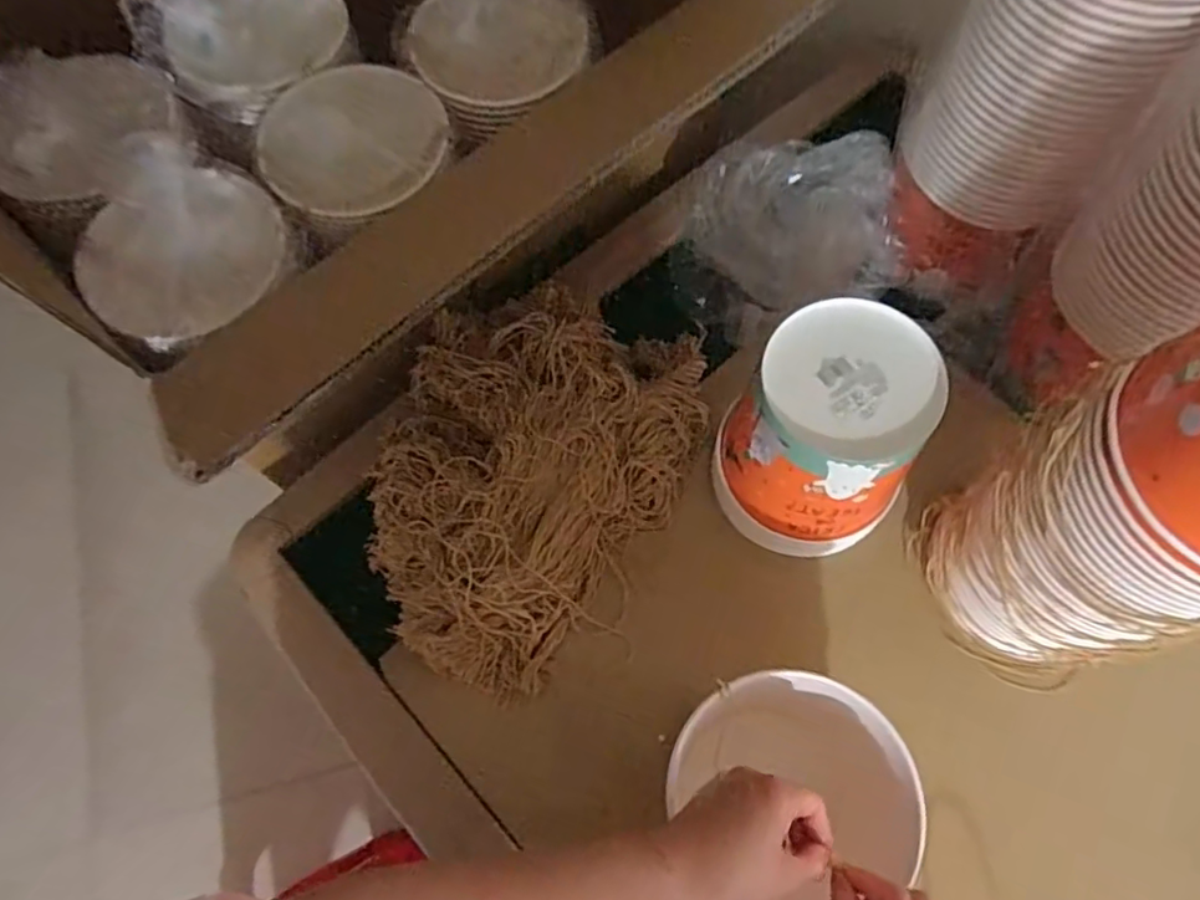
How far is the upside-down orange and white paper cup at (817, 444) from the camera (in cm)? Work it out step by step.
Edge pixels: (895, 310), (760, 546)
Actual span ≈ 21.9 cm
Span in pixels = √((895 - 760)² + (546 - 310)²) = 272 px
Focal length ≈ 720 px
Depth = focal length × actual span / span in pixels = 720 × 21.9 / 272 = 58.0 cm
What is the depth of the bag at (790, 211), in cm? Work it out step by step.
Edge pixels: (683, 233), (892, 233)
Actual span ≈ 19.7 cm
Span in pixels = 892 - 683 = 209 px
Depth = focal length × actual span / span in pixels = 720 × 19.7 / 209 = 67.9 cm
